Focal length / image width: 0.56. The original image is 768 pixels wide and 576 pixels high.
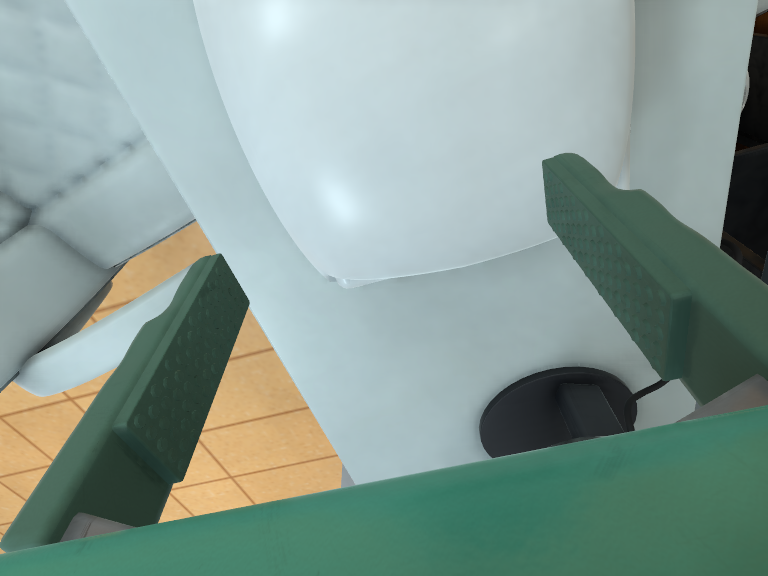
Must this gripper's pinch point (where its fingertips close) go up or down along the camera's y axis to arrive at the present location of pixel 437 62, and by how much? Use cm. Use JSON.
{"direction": "up", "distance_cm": 8.9}

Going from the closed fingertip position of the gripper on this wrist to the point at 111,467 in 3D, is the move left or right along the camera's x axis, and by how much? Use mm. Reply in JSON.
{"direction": "left", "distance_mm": 54}

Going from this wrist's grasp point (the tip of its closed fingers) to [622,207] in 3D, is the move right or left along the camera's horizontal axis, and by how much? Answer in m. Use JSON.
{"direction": "right", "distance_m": 0.053}

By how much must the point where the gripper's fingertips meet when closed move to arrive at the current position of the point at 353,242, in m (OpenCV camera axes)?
(-0.019, -0.012, 0.133)

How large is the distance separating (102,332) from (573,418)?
0.525m

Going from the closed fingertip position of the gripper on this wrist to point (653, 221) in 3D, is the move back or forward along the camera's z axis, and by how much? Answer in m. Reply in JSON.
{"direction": "back", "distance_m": 0.054}

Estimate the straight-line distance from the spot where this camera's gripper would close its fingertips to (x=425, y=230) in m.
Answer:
0.125

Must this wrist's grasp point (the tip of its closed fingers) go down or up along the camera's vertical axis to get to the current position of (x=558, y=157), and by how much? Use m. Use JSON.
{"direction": "up", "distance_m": 0.021}

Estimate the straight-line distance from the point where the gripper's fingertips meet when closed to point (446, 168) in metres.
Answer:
0.108

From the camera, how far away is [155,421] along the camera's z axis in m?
0.098

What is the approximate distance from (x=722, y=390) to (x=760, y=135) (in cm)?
102.5

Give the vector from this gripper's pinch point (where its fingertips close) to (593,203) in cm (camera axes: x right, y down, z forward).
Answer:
(5.0, -0.4, -4.1)

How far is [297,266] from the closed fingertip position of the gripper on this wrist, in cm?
25.2

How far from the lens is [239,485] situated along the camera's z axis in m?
1.895

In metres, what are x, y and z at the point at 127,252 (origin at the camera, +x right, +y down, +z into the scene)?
(-0.387, -0.054, 0.668)

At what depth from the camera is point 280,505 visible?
50 mm

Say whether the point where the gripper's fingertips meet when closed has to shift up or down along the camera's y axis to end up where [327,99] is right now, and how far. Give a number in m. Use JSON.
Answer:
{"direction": "up", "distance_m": 0.078}

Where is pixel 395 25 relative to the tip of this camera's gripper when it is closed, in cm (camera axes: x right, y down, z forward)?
(0.6, -10.3, 5.6)

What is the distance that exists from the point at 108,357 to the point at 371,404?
326mm

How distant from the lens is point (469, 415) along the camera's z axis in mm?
505
